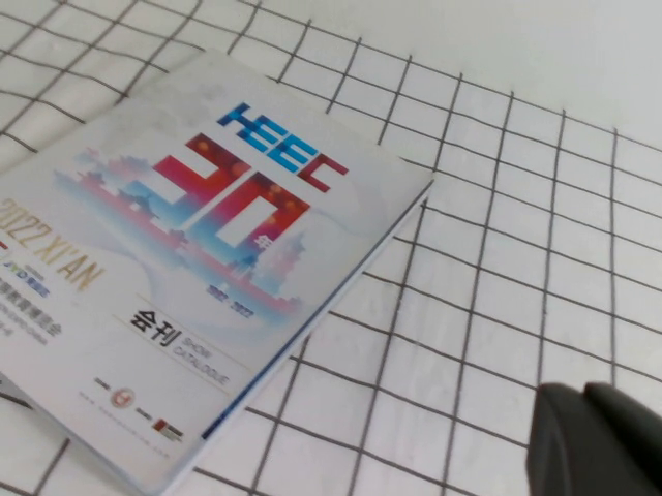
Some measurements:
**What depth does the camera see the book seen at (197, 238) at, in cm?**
41.0 cm

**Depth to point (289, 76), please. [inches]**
20.9 in

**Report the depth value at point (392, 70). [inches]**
22.1 in

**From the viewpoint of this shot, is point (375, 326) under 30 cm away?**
No

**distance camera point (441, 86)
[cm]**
56.0 cm

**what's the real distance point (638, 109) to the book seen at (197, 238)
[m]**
0.403 m

